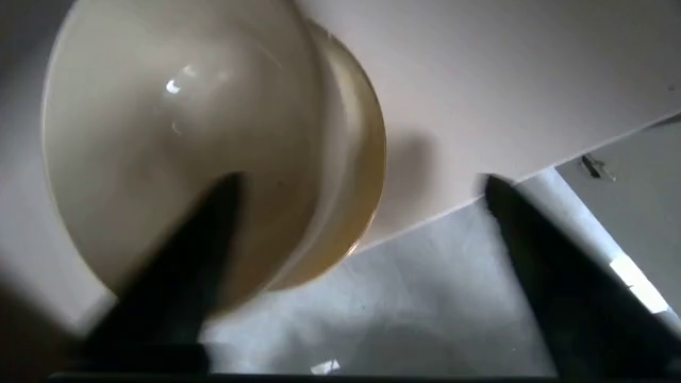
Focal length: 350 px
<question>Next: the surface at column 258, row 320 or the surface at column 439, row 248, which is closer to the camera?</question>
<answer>the surface at column 439, row 248</answer>
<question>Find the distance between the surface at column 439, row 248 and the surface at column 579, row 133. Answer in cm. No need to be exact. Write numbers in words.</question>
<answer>forty-seven centimetres</answer>
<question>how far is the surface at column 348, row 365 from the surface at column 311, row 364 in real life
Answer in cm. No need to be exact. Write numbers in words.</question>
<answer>eight centimetres</answer>
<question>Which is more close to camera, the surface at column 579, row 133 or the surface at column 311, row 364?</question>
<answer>the surface at column 579, row 133</answer>
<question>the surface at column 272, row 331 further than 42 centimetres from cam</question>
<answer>yep</answer>
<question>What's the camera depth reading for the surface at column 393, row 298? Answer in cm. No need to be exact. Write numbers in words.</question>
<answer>sixty-two centimetres</answer>
